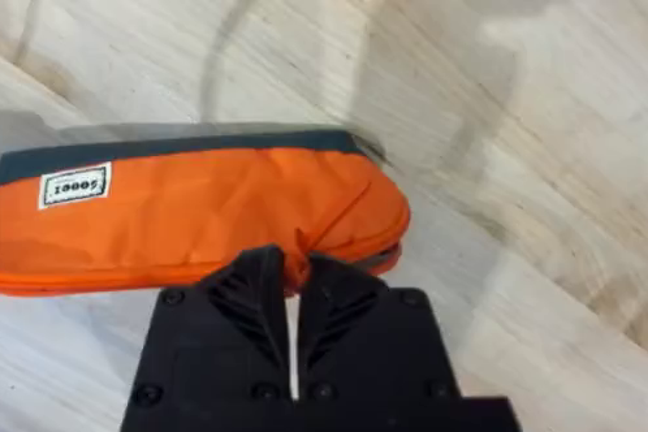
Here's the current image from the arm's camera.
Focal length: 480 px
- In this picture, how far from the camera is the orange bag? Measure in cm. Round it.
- 23 centimeters.
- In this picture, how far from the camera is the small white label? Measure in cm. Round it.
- 25 centimeters.
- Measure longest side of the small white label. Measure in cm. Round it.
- 4 centimeters.
